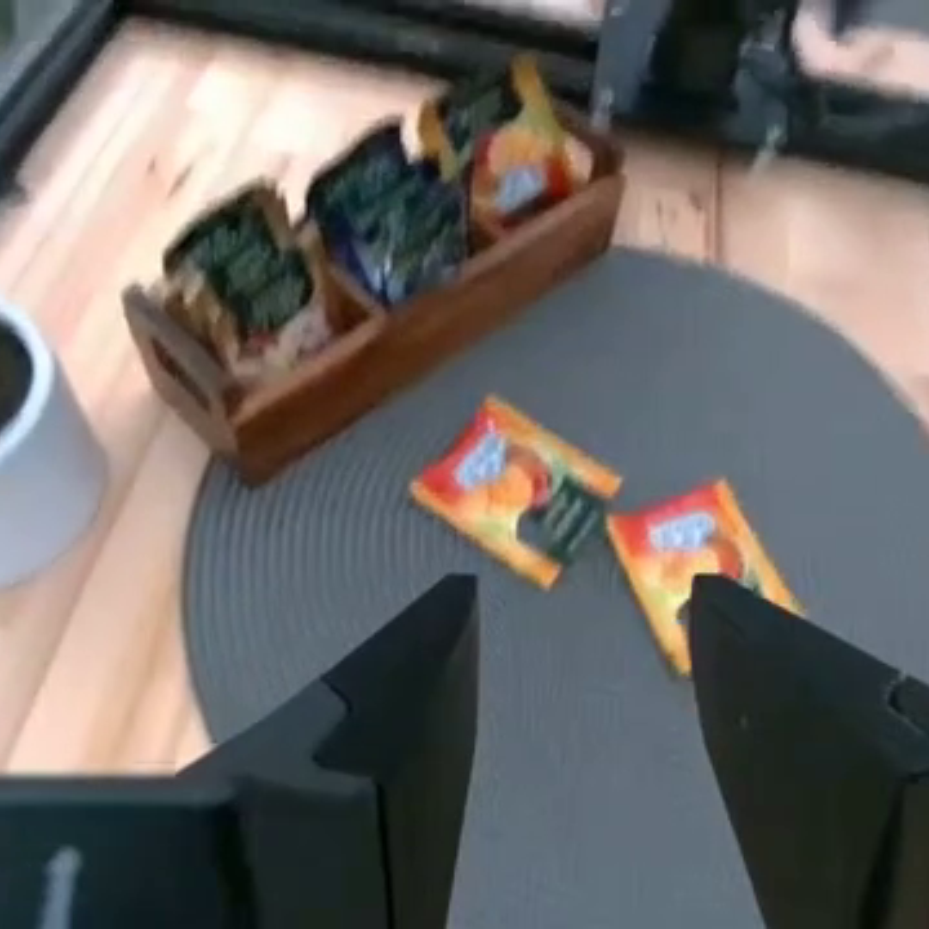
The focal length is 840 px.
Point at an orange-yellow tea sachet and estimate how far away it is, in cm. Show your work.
Pixel: (514, 486)
Endpoints: (452, 446), (587, 536)
Size in the image = √((587 − 452)² + (536 − 446)²) = 162 px
Real size ≈ 7.4 cm
Depth = focal length × real size ÷ size in the image = 840 × 7.4 ÷ 162 = 38.4 cm
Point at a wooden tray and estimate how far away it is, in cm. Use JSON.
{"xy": [261, 424], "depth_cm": 33.9}
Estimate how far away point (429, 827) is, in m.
0.076
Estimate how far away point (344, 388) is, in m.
0.366
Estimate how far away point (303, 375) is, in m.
0.340
